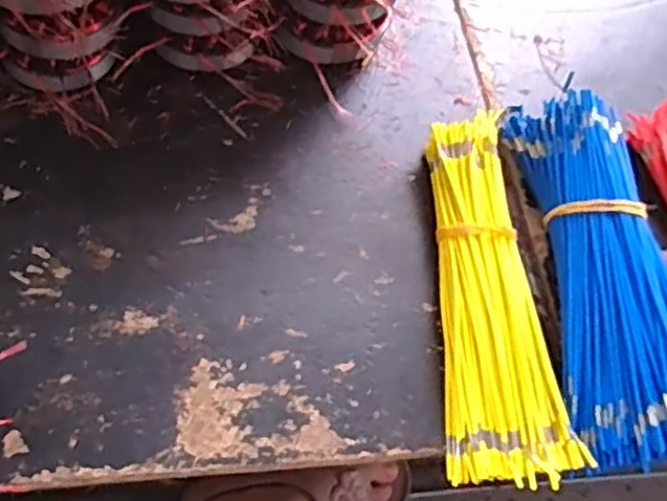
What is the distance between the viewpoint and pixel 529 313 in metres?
0.459

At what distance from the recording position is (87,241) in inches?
17.39

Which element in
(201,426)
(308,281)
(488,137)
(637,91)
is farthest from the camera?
(637,91)

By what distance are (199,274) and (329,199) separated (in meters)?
0.108

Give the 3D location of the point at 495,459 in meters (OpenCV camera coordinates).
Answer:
(0.088, 0.120, 0.421)

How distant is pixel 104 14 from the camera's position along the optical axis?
45.5 cm

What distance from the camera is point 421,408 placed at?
0.441 meters

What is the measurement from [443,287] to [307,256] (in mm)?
88

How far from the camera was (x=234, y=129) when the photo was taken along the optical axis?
508 millimetres

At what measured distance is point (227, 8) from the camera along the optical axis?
18.56 inches

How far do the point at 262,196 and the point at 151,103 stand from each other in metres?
0.112

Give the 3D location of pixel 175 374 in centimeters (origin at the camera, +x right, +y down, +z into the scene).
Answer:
(-9.7, 7.6, 41.4)

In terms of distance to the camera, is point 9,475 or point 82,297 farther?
point 82,297

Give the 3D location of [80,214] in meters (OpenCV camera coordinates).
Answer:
(-0.172, -0.025, 0.451)

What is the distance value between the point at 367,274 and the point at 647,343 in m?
0.166

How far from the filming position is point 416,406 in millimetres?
441

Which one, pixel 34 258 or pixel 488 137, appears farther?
pixel 488 137

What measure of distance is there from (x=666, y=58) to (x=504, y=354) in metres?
0.314

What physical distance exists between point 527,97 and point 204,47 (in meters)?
0.247

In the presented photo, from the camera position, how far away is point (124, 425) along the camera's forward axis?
39.1 cm

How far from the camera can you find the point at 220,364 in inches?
16.66

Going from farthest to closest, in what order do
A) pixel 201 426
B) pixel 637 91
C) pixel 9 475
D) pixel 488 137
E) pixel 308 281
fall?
pixel 637 91
pixel 488 137
pixel 308 281
pixel 201 426
pixel 9 475

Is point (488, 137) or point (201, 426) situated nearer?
point (201, 426)
